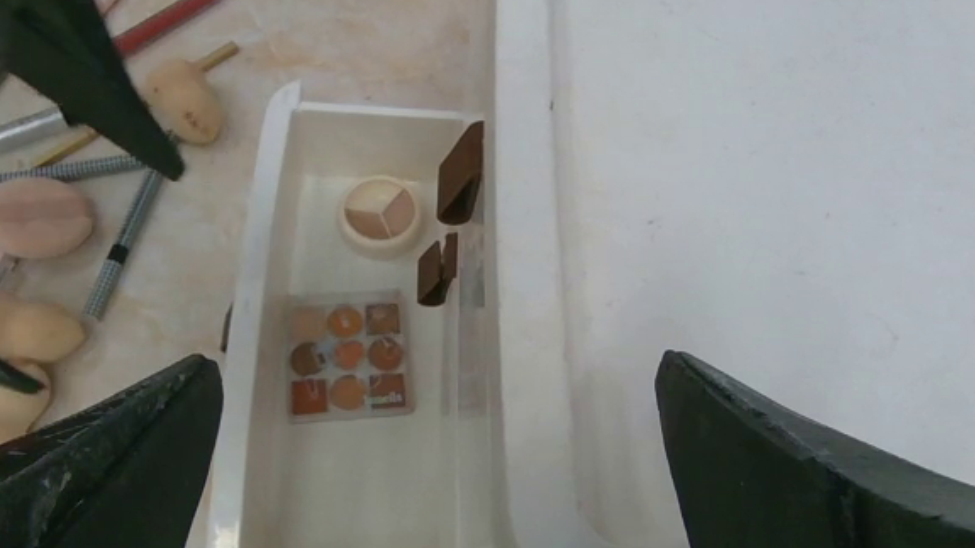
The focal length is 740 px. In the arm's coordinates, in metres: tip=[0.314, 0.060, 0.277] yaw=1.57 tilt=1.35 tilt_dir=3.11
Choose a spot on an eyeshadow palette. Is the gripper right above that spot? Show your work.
Eyeshadow palette: pixel (345, 365)
Where the gripper would land: (387, 540)
Error right in the picture ≈ -0.027 m
Error up in the picture ≈ 0.089 m
Picture right, in the arm's axes = (cos(yaw), sin(yaw)) = (cos(1.57), sin(1.57)) = (0.001, 1.000)
Picture up, in the arm's axes = (-sin(yaw), cos(yaw)) = (-1.000, 0.001)
Move = error right * picture right + error up * picture up = -0.027 * (0.001, 1.000) + 0.089 * (-1.000, 0.001) = (-0.089, -0.027) m
New position = tip + move = (0.314, 0.060) + (-0.089, -0.027) = (0.225, 0.033) m
Length of the move = sqrt((-0.089)^2 + (-0.027)^2) = 0.093 m
Lined up (within 0.02 m)? 0.093 >= 0.02, so no
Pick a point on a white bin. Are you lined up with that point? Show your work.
White bin: pixel (824, 83)
Where the gripper would land: (387, 540)
Error right in the picture ≈ 0.121 m
Error up in the picture ≈ 0.103 m
Picture right, in the arm's axes = (cos(yaw), sin(yaw)) = (cos(1.57), sin(1.57)) = (0.001, 1.000)
Picture up, in the arm's axes = (-sin(yaw), cos(yaw)) = (-1.000, 0.001)
Move = error right * picture right + error up * picture up = 0.121 * (0.001, 1.000) + 0.103 * (-1.000, 0.001) = (-0.103, 0.121) m
New position = tip + move = (0.314, 0.060) + (-0.103, 0.121) = (0.211, 0.181) m
Length of the move = sqrt((-0.103)^2 + 0.121^2) = 0.159 m
Lined up (within 0.02 m)? 0.159 >= 0.02, so no
